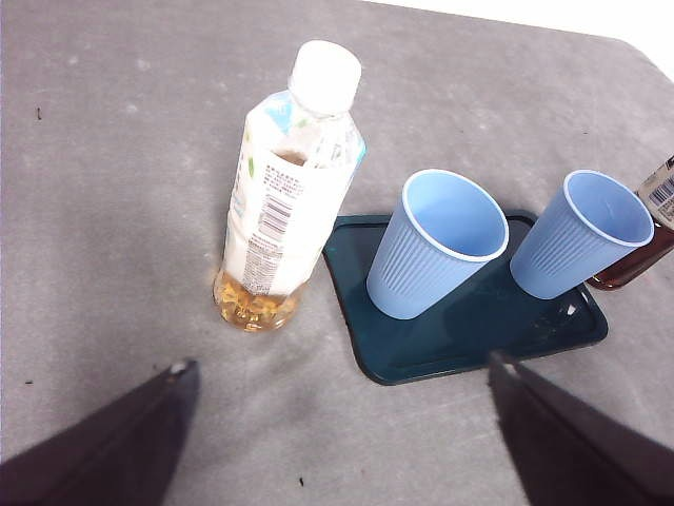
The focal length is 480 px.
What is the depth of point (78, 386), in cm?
29.9
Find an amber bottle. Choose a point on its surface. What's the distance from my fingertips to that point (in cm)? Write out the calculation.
Where the fingertips would meet: pixel (348, 368), depth ≈ 12.3 cm
Amber bottle: pixel (286, 216), depth ≈ 25.4 cm
Ahead = object depth − fingertip depth = 25.4 − 12.3 = 13.1 cm
Right of the fingertips ≈ -3.2 cm
Down from the fingertips ≈ -5.0 cm
Total distance = √(ahead² + right² + down²) = √(13.1² + (-3.2)² + (-5.0)²) = 14.4 cm
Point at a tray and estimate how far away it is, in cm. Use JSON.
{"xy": [463, 336], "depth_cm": 40.7}
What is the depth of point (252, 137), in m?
0.237
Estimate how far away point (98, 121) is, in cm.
42.4
